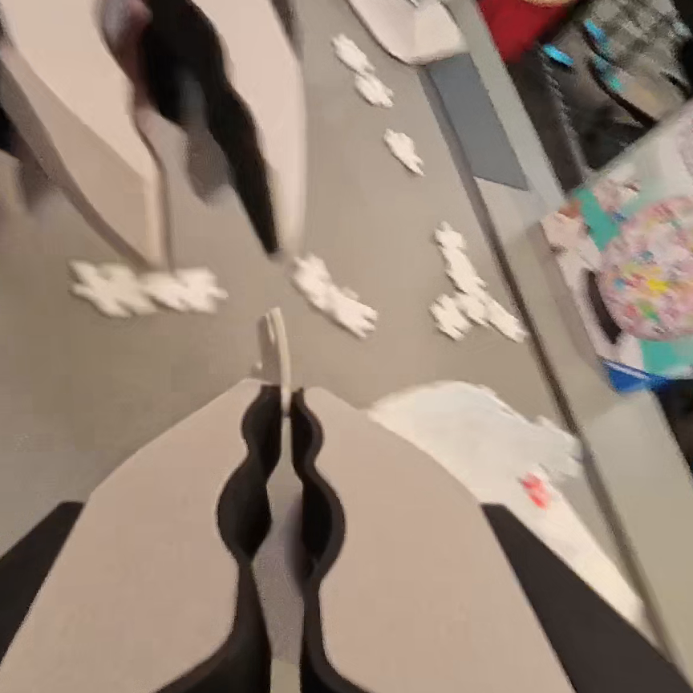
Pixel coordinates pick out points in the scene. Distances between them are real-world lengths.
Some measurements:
range point [314, 403] to point [115, 138]: 8.0 cm
depth reading for point [314, 403]: 11.7 cm
depth to point [520, 456]: 33.5 cm
depth at point [161, 560]: 7.9 cm
